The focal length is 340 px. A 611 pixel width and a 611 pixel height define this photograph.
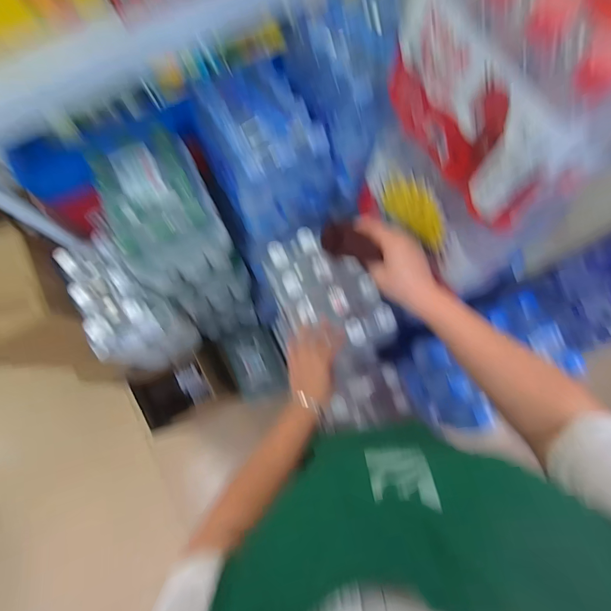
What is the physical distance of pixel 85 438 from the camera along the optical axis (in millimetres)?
1596

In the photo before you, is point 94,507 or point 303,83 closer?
point 303,83

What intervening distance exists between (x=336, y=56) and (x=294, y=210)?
25.9 centimetres

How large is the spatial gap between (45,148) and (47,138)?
25 millimetres

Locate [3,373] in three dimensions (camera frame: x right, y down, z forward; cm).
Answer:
(-124.3, 27.9, 138.3)

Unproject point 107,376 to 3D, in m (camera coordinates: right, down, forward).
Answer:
(-0.930, 0.332, 1.576)

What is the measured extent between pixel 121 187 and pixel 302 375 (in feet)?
1.426

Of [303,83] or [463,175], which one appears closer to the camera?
[463,175]

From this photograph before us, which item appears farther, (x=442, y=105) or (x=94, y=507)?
(x=94, y=507)

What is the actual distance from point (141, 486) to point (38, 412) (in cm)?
60.1

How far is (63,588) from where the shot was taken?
4.801 feet

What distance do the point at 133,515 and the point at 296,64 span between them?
197.4 cm

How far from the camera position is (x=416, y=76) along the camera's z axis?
0.385m

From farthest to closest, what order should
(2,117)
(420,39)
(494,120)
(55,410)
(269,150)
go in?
1. (55,410)
2. (2,117)
3. (269,150)
4. (420,39)
5. (494,120)

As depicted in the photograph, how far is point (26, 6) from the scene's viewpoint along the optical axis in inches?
20.02

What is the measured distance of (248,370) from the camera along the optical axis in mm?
1195

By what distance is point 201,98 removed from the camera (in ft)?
1.952

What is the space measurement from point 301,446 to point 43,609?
1833mm

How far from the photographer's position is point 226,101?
1.877 feet

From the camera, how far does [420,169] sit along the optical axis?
1.503 feet

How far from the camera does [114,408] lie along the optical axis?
1627mm

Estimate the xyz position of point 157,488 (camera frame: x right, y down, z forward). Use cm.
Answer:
(-74.5, 91.8, 168.8)

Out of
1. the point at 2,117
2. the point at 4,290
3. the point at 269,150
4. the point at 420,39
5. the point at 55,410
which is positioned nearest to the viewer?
the point at 420,39
